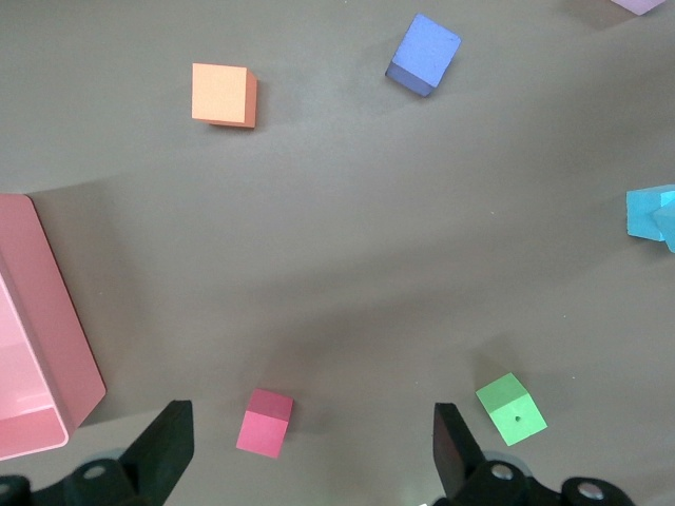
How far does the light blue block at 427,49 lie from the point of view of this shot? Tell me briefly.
45.3 centimetres, roughly.
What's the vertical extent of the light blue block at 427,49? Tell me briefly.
I'd say 6.1 centimetres.
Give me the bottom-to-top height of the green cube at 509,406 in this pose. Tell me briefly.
It stands 6.2 centimetres high.
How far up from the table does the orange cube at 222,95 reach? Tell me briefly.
It's 6.6 centimetres tall.
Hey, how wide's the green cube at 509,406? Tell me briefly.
About 5.9 centimetres, judging by the image.
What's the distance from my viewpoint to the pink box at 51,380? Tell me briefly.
It's about 48.8 centimetres away.
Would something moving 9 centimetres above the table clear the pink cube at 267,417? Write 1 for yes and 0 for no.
1
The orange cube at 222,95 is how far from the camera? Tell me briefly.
45.7 centimetres, roughly.
